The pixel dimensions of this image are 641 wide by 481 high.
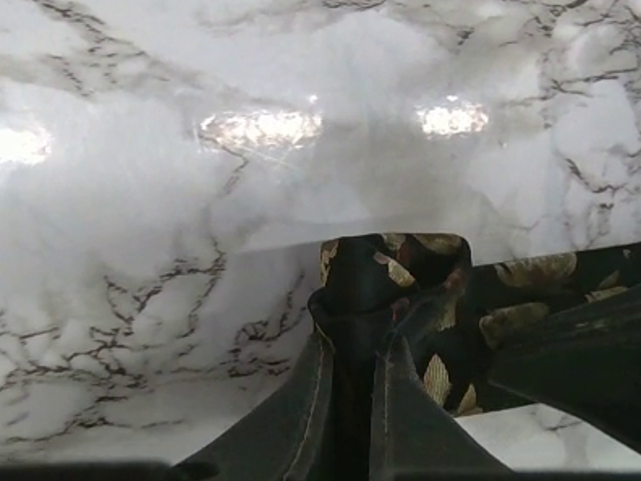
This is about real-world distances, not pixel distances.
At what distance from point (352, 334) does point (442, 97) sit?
0.322 ft

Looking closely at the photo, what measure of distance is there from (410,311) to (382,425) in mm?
59

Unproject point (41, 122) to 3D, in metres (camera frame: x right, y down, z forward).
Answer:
(-0.066, -0.028, 0.158)

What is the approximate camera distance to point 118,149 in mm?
165

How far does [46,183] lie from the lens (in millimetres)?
159

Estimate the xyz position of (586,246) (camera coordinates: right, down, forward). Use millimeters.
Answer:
(99, 2, 227)

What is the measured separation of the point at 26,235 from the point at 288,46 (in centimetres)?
8.4

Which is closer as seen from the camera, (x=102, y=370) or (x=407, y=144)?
(x=102, y=370)

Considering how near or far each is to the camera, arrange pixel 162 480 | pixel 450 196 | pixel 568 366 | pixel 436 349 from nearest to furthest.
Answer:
pixel 162 480, pixel 568 366, pixel 436 349, pixel 450 196

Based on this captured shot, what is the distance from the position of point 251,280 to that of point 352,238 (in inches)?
1.75

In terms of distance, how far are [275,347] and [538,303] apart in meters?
0.083

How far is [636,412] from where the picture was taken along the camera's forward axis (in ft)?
0.523

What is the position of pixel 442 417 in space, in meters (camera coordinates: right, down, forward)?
(0.018, 0.026, 0.092)

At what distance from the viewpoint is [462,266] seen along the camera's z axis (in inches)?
6.92

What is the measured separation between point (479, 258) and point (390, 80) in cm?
6.5

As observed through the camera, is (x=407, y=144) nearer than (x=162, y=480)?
No

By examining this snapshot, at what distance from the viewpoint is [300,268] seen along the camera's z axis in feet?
0.606

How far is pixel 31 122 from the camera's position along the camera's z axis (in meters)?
0.158

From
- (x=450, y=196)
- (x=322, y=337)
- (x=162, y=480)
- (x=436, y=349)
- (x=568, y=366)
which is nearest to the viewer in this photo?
(x=162, y=480)

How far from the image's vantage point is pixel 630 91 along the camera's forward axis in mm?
231

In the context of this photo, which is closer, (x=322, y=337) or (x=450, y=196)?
(x=322, y=337)

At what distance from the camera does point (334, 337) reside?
0.135 m

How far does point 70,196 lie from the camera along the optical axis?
161 mm
